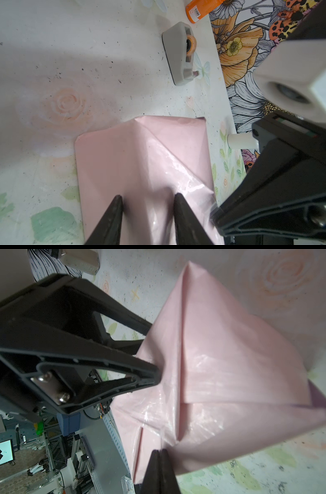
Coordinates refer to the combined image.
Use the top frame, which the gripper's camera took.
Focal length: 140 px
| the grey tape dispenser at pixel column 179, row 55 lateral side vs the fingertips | Right. |
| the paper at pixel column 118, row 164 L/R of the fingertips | Left. |
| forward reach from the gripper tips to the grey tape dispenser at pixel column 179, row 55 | 27.6 centimetres. |
